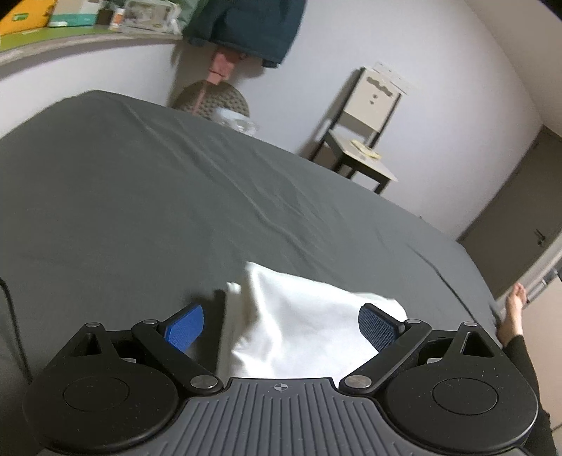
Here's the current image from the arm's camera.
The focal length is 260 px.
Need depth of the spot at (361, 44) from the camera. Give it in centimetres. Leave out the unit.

127

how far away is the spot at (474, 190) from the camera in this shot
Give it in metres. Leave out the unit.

2.03

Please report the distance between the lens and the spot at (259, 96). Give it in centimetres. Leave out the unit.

148

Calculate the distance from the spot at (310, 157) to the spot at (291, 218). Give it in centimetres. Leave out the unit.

142

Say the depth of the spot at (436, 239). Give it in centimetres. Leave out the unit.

81

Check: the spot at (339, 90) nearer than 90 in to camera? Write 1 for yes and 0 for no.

1

